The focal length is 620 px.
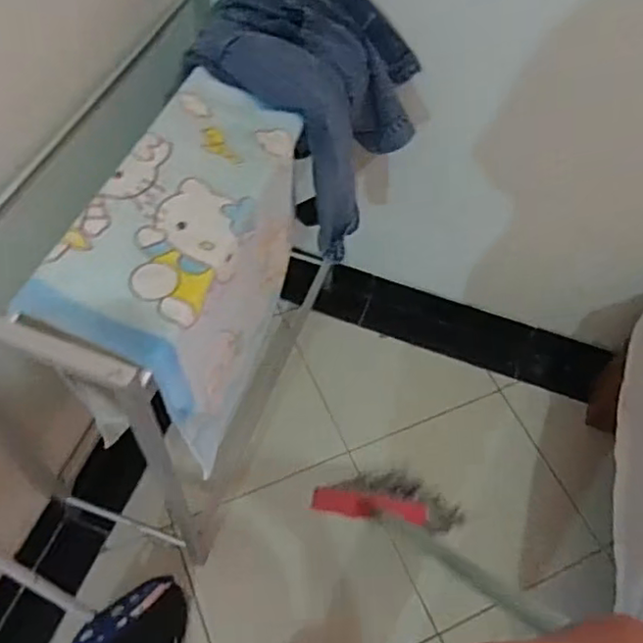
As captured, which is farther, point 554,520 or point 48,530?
point 554,520

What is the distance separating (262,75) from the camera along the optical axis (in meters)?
0.878

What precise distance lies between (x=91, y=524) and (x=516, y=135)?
43.98 inches

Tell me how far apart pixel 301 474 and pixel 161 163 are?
2.519 ft

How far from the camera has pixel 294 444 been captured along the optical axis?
1.344m

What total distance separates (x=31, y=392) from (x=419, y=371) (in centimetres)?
85.9

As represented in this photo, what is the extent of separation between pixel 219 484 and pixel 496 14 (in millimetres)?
988

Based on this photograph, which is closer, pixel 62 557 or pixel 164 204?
pixel 164 204

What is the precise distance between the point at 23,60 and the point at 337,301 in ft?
2.887

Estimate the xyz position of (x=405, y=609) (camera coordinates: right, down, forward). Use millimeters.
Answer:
(160, 548, 1178)

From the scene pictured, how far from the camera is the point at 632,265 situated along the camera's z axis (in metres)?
1.233

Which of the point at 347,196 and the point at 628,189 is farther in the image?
the point at 628,189

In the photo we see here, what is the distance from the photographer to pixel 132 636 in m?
1.099

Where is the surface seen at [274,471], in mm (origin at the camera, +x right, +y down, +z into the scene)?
(-97, 314, 1296)

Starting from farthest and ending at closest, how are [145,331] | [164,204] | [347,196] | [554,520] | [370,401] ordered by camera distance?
[370,401] > [554,520] > [347,196] > [164,204] > [145,331]

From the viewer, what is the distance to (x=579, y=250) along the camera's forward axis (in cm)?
127.6

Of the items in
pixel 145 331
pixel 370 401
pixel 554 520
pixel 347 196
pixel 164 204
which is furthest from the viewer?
pixel 370 401

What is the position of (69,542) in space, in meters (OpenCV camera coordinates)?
(-0.487, 0.426, 1.201)

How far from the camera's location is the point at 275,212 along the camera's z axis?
87.9cm

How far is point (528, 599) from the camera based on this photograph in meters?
1.226

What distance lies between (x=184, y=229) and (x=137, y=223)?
0.054 meters

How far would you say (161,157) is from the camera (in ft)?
2.542

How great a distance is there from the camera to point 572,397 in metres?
1.419
